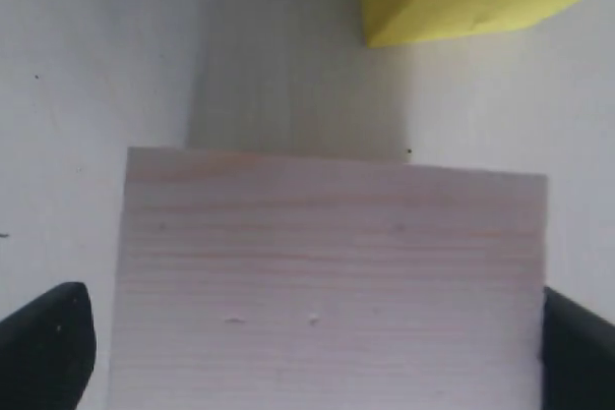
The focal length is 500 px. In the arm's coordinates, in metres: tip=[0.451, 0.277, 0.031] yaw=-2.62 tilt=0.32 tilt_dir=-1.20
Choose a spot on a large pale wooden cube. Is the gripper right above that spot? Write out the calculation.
Large pale wooden cube: at (330, 257)
Going straight down, the gripper lands at: (295, 315)
Gap right in the picture ≈ 0.005 m
Gap up in the picture ≈ 0.019 m
Picture right, in the arm's axes = (cos(yaw), sin(yaw)) = (cos(-2.62), sin(-2.62)) = (-0.867, -0.498)
Picture up, in the arm's axes = (-sin(yaw), cos(yaw)) = (0.498, -0.867)
Move = gap right * picture right + gap up * picture up = 0.005 * (-0.867, -0.498) + 0.019 * (0.498, -0.867) = (0.005, -0.019) m
Target = tip + move = (0.451, 0.277) + (0.005, -0.019) = (0.456, 0.258) m
Length of the move = sqrt(0.005^2 + (-0.019)^2) = 0.01965 m
Lined up (within 0.02 m)? 0.01965 < 0.02, so yes
